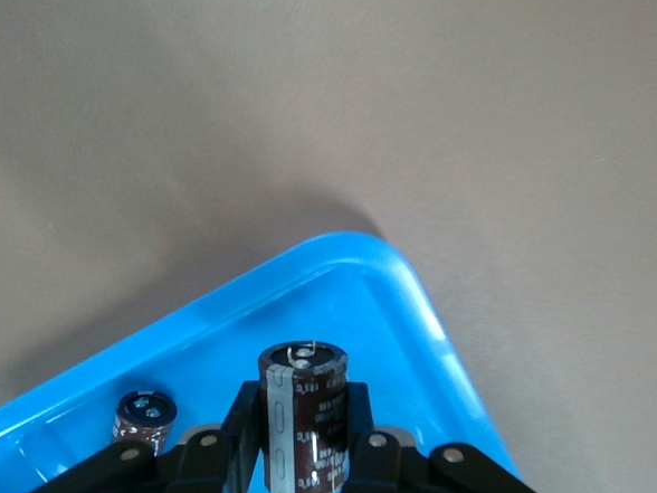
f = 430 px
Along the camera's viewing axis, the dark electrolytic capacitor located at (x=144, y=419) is 21.4 cm out.
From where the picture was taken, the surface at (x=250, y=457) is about 13.5 cm away.
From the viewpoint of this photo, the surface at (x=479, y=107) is 20.7 cm away.
